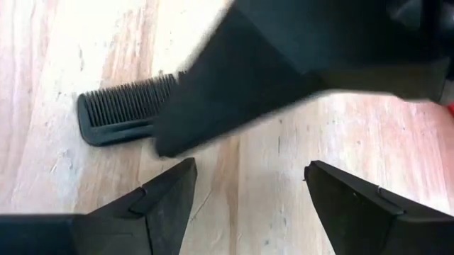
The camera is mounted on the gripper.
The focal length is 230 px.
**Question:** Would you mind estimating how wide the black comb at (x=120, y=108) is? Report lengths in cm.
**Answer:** 3.5

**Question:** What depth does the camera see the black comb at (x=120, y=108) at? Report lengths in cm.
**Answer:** 10.3

